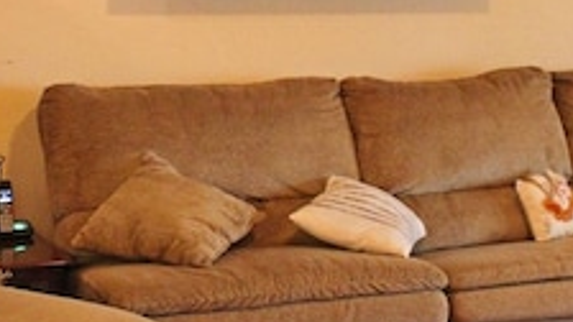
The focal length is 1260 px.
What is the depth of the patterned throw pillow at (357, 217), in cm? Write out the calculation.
Edge pixels: (308, 201), (423, 239)
Physical size ≈ 35.5 cm
Apparent size = √((423 - 308)² + (239 - 201)²) = 121 px
Depth = focal length · physical size / apparent size = 1260 · 35.5 / 121 = 369.7 cm
